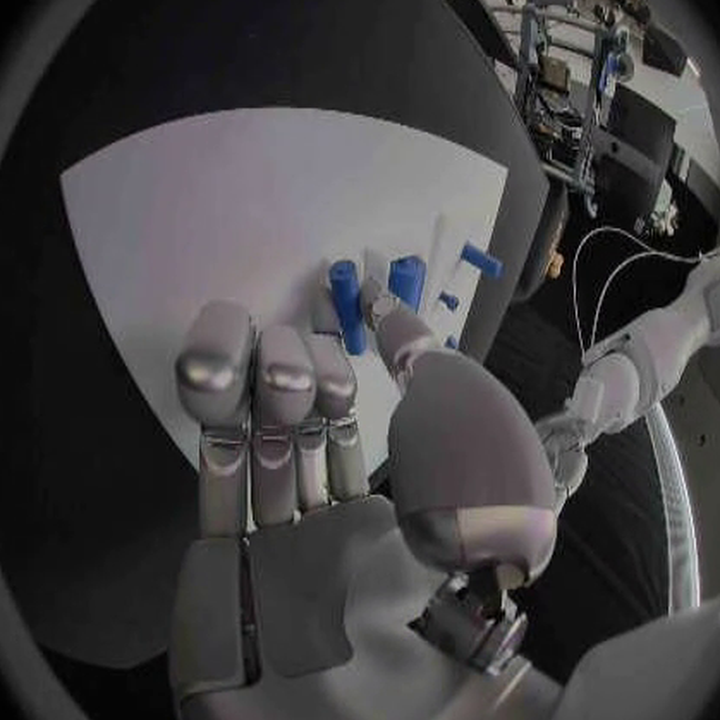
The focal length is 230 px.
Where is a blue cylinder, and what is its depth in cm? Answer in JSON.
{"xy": [406, 280], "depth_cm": 14.7}
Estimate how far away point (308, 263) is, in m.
0.126
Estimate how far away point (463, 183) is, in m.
0.185
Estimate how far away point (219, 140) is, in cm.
6.5
